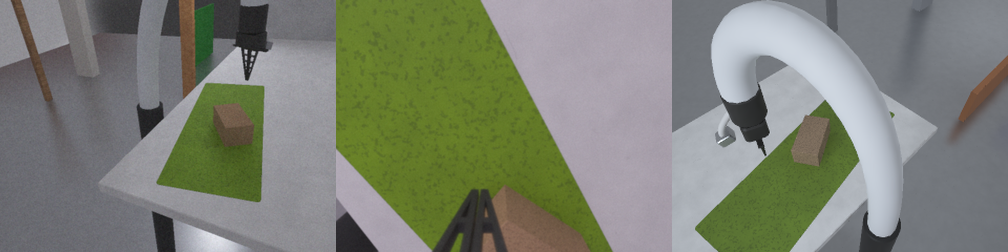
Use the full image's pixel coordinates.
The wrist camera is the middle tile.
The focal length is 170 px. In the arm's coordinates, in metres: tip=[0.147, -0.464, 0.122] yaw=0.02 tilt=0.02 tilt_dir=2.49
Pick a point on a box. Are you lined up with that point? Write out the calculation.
Box: pixel (539, 241)
Spot straight below the gripper: (489, 135)
Offset right in the picture ≈ 0.048 m
Offset up in the picture ≈ -0.089 m
Picture right, in the arm's axes = (cos(yaw), sin(yaw)) = (cos(0.02), sin(0.02)) = (1.000, 0.020)
Picture up, in the arm's axes = (-sin(yaw), cos(yaw)) = (-0.020, 1.000)
Move = offset right × picture right + offset up × picture up = 0.048 × (1.000, 0.020) + (-0.089) × (-0.020, 1.000) = (0.050, -0.088) m
Goal = tip + move = (0.147, -0.464) + (0.050, -0.088) = (0.197, -0.552) m
Distance to move = √(0.050² + (-0.088)²) = 0.101 m
Lined up (within 0.02 m)? 0.101 ≥ 0.02, so no
